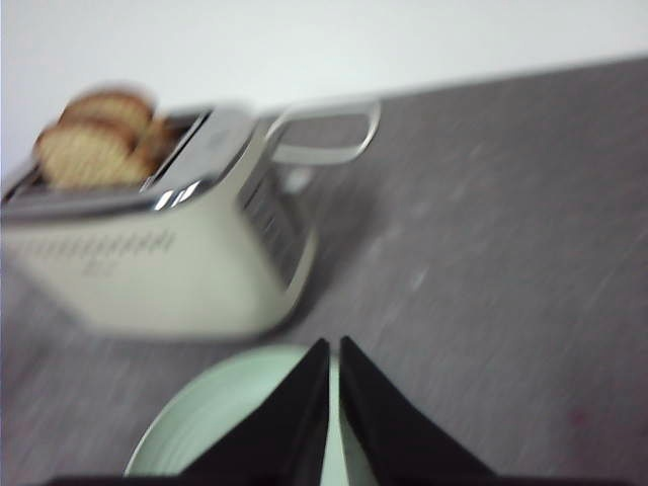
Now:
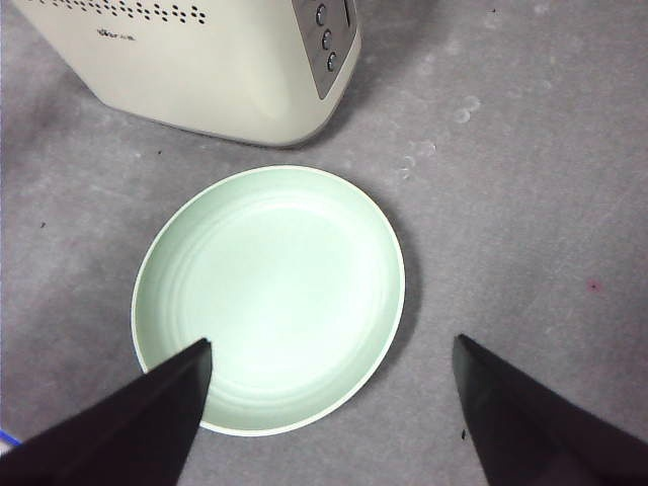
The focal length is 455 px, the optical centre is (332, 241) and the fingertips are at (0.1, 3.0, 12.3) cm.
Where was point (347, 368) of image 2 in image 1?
out of view
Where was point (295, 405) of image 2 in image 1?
out of view
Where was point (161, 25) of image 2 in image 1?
[136, 256]
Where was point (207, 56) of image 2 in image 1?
[178, 273]
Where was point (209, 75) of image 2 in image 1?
[182, 287]
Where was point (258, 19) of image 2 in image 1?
[217, 237]
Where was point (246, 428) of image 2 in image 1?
out of view
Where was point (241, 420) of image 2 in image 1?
out of view
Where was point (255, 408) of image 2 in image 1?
out of view
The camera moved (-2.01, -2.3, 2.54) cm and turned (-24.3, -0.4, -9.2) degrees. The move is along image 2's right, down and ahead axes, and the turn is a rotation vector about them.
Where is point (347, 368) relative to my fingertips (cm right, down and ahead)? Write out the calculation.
In image 1: out of view, so can't triangulate
Depth by eye ≈ 30.7 cm
Right of the camera = (x - centre x) × depth / focal length = (347 - 332) × 30.7 / 455 = 1.0 cm
Down from the camera = (y - centre y) × depth / focal length = (368 - 241) × 30.7 / 455 = 8.6 cm
From the fingertips = (right, down, depth) - fingertips = (1.0, 8.6, 30.7) - (0.1, 3.0, 12.3) = (0.9, 5.6, 18.4) cm
Between the fingers? no
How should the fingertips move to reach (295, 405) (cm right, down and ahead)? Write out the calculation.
In image 1: out of view, so can't triangulate
Depth by eye ≈ 30.1 cm
Right of the camera = (x - centre x) × depth / focal length = (295 - 332) × 30.1 / 455 = -2.4 cm
Down from the camera = (y - centre y) × depth / focal length = (405 - 241) × 30.1 / 455 = 10.8 cm
From the fingertips = (right, down, depth) - fingertips = (-2.4, 10.8, 30.1) - (0.1, 3.0, 12.3) = (-2.5, 7.8, 17.8) cm
Between the fingers? no
